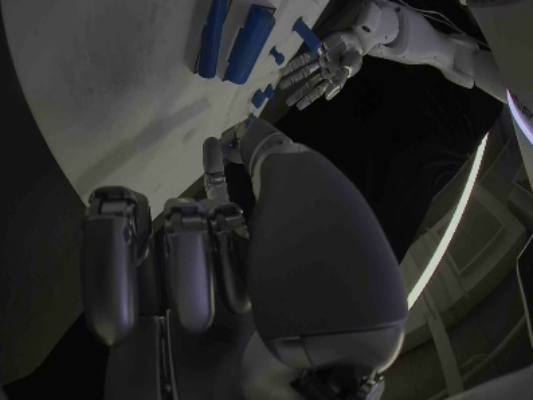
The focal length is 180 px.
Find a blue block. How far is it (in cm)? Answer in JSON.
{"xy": [259, 20], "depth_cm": 13.2}
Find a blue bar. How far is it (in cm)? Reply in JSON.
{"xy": [210, 40], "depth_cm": 12.3}
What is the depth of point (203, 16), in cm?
12.3
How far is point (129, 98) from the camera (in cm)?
12.1
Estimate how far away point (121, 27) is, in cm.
7.6
